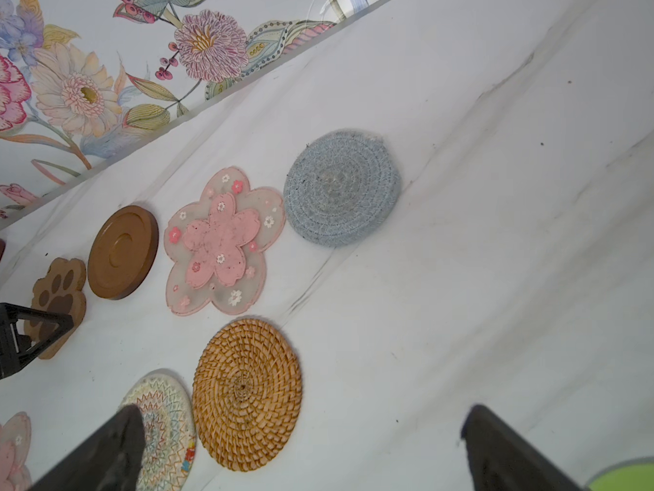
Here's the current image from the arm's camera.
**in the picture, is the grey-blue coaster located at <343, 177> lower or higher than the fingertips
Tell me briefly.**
In the picture, the grey-blue coaster located at <343, 177> appears higher than the fingertips.

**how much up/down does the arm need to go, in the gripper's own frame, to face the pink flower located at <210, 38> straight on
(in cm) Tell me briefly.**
It's 11.2 cm up.

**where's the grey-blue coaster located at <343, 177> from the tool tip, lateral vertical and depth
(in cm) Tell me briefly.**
Looks like 4.1 cm right, 0.2 cm up and 21.8 cm forward.

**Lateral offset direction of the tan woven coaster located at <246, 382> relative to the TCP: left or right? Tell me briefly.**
Hmm, left.

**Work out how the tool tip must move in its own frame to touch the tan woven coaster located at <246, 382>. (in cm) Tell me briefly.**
Move 4.3 cm left, 13.4 cm down and 13.0 cm forward.

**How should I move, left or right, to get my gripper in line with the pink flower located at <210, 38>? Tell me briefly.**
Left, no doubt.

